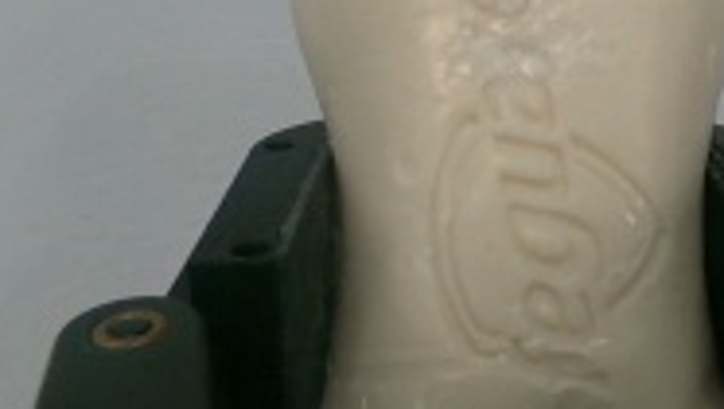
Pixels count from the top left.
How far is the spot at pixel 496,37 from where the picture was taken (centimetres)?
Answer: 8.0 centimetres
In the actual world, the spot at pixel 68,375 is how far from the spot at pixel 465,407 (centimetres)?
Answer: 3.4 centimetres
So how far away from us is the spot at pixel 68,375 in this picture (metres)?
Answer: 0.070 metres
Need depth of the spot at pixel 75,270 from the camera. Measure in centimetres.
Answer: 16.3 centimetres
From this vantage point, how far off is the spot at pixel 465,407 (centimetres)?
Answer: 7.8 centimetres
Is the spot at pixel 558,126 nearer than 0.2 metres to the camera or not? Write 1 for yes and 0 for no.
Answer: 1
